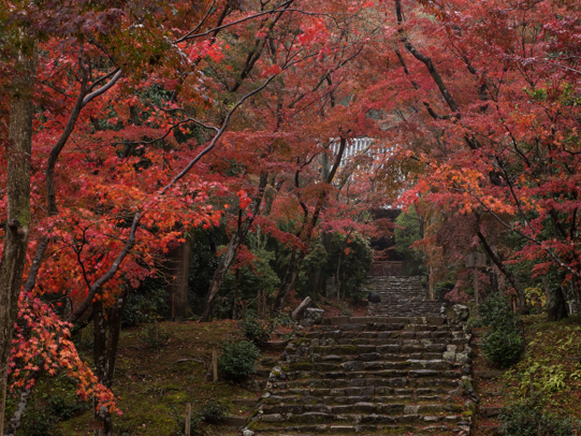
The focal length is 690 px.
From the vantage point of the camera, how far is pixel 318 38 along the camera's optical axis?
13.7 metres

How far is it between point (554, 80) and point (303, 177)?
1422cm

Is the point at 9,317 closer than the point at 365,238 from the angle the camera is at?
Yes

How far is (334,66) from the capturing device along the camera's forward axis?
58.2 ft

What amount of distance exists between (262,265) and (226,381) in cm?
609

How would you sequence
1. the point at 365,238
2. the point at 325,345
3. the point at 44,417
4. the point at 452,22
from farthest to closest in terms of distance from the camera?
1. the point at 365,238
2. the point at 325,345
3. the point at 44,417
4. the point at 452,22

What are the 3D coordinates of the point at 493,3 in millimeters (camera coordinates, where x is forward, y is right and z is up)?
(12718, 3807, 4013)

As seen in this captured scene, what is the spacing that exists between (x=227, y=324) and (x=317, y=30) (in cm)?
1016

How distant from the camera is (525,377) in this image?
570 inches

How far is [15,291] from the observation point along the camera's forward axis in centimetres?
739

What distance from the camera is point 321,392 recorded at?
1521 cm

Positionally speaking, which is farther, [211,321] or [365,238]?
[365,238]

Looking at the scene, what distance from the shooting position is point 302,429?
13.8 metres

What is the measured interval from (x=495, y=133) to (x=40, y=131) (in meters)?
8.23

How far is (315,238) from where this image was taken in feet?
83.5

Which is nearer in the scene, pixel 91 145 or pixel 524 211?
pixel 91 145

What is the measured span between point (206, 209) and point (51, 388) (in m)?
7.76

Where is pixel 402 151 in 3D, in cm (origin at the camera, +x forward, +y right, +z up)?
(1685, 277, 163)

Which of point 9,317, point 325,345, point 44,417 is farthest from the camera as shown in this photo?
point 325,345

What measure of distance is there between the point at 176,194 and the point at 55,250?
83.7 inches

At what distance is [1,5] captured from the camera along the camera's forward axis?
619 cm

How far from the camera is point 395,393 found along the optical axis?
1491 cm

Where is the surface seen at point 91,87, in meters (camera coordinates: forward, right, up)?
(7.85, -2.20, 1.45)
